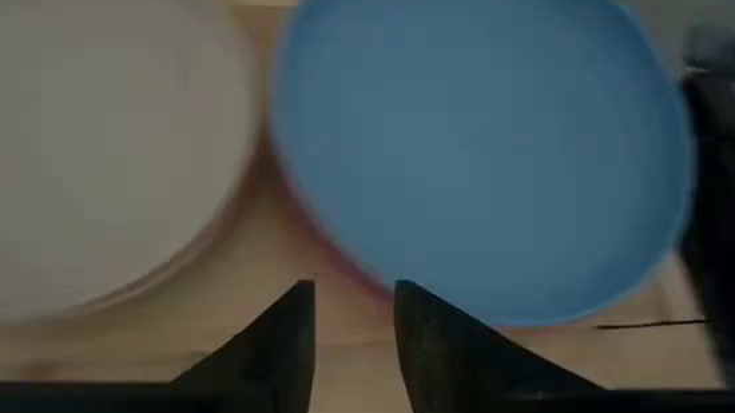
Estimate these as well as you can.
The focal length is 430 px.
Prompt: To center the light blue plate at (x=484, y=145) on the gripper's axis, what sideways and vertical motion is required in meters?
Response: The offset is 0.077 m right and 0.018 m up.

Prompt: Would the hand remain short of the light blue plate at (x=484, y=145) following a 0.09 m forward move along its axis? Return a boolean.
Response: True

